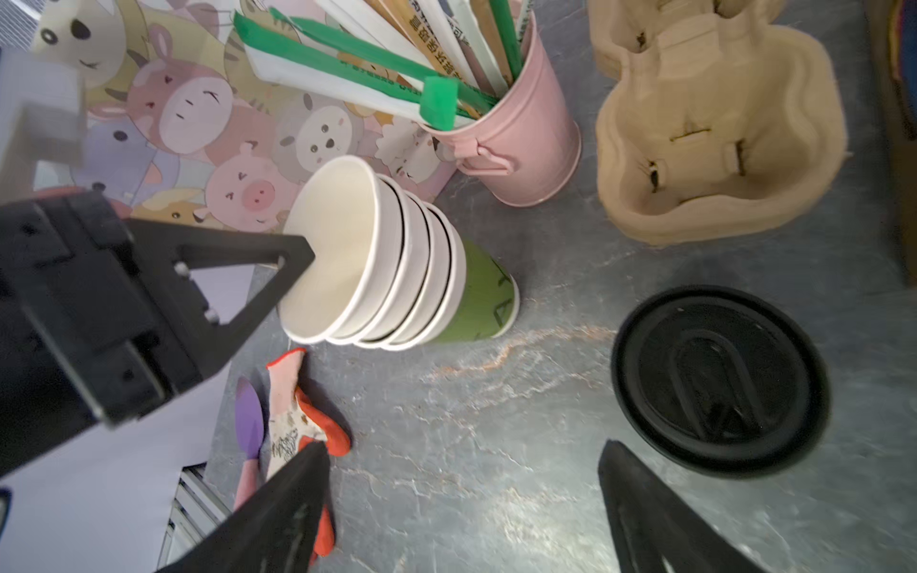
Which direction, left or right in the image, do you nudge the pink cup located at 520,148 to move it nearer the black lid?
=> right
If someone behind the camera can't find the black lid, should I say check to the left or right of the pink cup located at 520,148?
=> right
